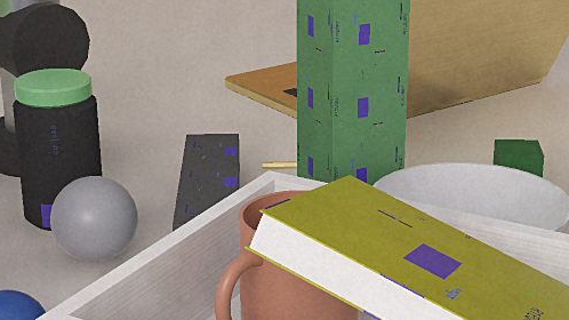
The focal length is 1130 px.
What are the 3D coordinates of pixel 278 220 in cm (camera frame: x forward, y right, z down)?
(59.6, -0.3, 3.2)

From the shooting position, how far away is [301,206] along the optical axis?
0.633 metres

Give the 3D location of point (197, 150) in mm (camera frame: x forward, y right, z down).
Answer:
(1015, -78, -9)

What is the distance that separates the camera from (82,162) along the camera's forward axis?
3.027 ft

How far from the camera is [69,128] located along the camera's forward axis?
2.973 ft

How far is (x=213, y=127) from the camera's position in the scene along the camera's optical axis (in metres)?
1.174

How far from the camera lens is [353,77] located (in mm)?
904

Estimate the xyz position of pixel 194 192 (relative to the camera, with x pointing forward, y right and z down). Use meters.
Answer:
(0.925, -0.073, 0.027)

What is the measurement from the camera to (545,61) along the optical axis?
1.280 meters

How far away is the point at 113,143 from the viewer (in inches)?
44.59

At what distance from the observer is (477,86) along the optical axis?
4.043 ft

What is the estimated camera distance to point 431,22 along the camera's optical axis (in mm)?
1092
